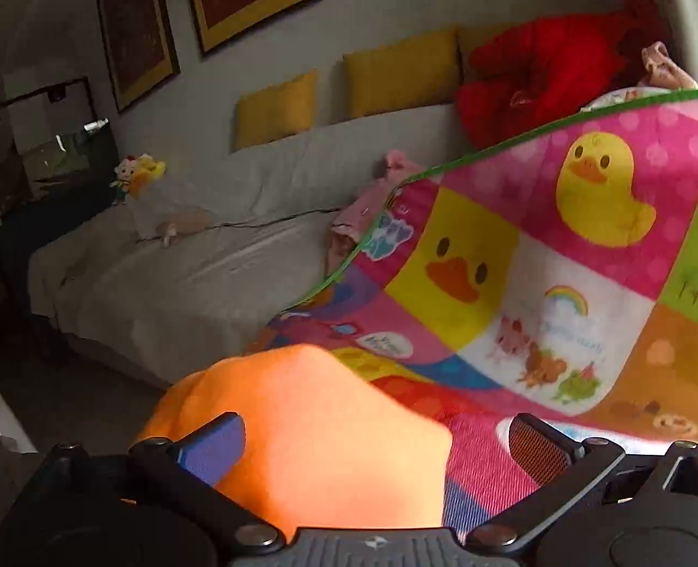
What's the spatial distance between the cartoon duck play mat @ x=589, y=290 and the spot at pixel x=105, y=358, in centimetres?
Roughly 181.2 cm

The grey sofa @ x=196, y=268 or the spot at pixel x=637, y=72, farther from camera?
The grey sofa @ x=196, y=268

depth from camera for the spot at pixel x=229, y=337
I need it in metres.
Roughly 0.831 m

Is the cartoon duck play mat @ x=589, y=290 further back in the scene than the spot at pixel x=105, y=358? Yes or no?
No

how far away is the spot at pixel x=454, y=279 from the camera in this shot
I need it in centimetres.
Roughly 58.4 cm

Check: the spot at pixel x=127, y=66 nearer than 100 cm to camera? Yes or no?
No

